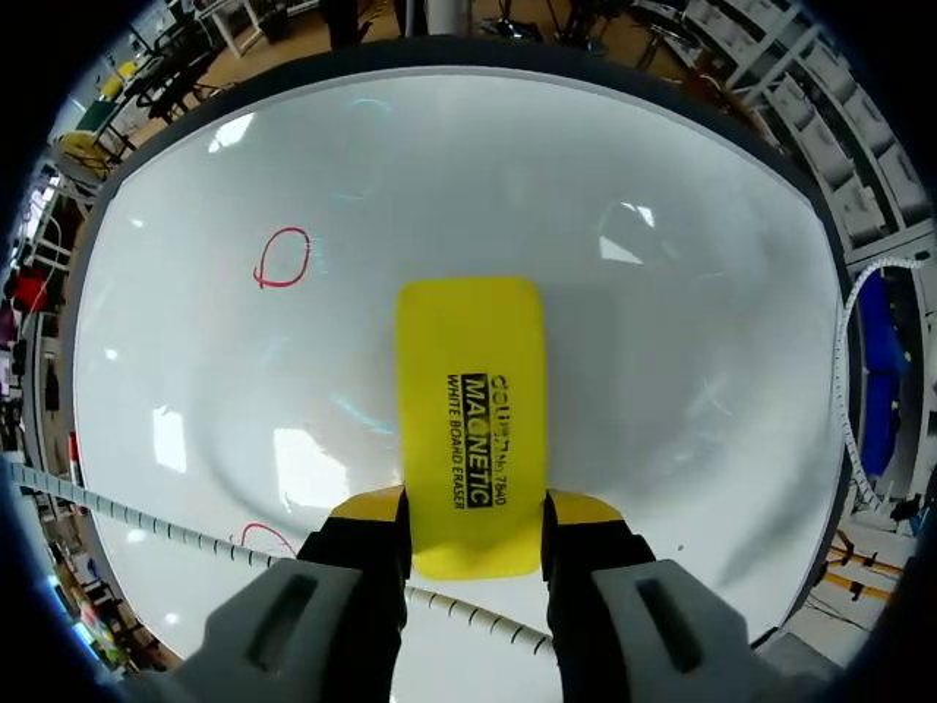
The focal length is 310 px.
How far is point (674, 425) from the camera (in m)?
0.128
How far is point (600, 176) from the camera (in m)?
0.136
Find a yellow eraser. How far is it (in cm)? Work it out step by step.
Position in the image: (470, 333)
Edge pixels: (401, 427), (545, 427)
Size in pixels = 545 - 401 = 144 px
Actual size: about 4.4 cm
Distance from the camera = focal length * actual size / size in pixels = 310 * 4.4 / 144 = 9.5 cm
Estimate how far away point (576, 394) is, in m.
0.127
